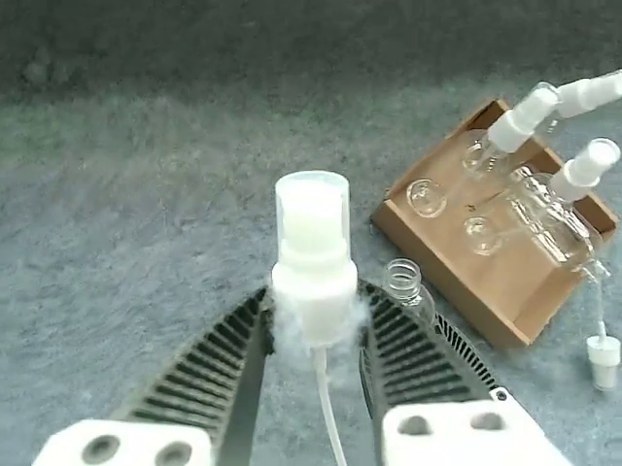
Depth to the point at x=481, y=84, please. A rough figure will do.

43 centimetres.

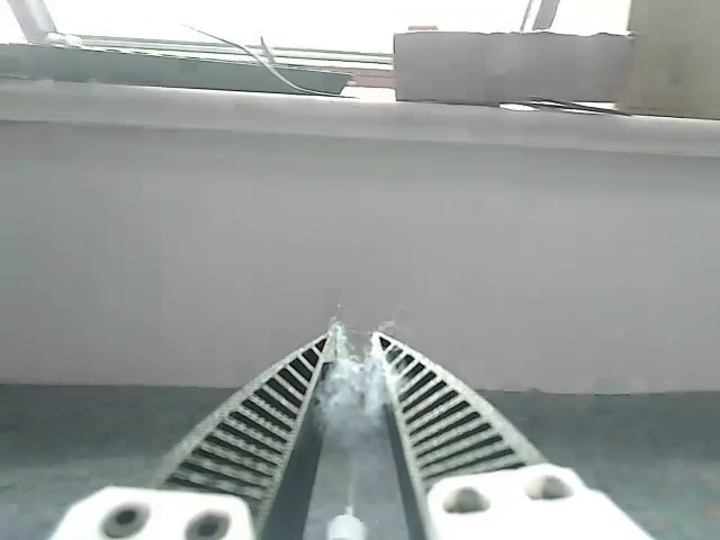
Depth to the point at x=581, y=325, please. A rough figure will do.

50 centimetres.

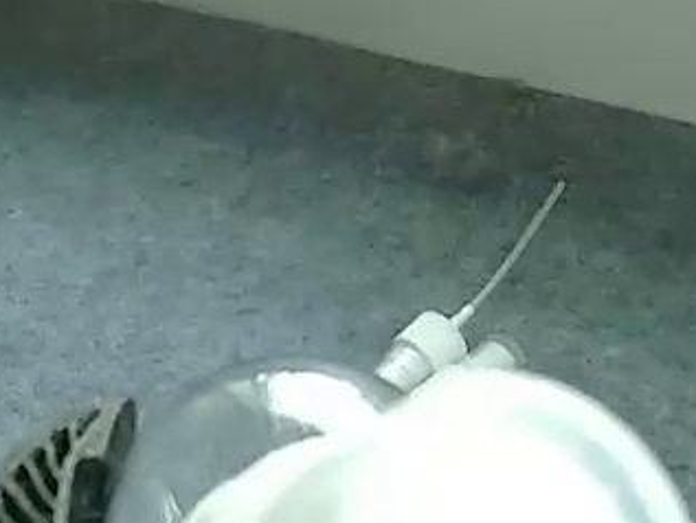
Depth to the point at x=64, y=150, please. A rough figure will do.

51 centimetres.

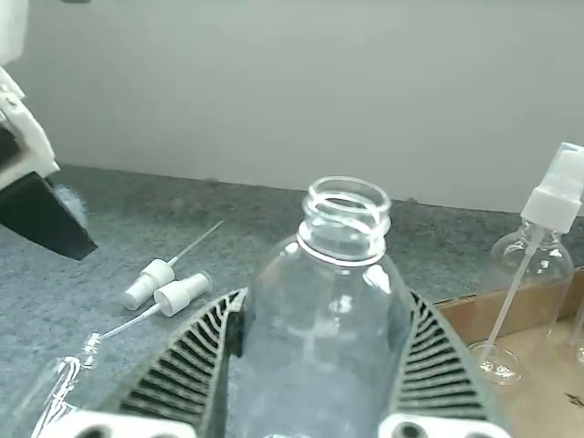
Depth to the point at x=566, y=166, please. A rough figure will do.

20 centimetres.

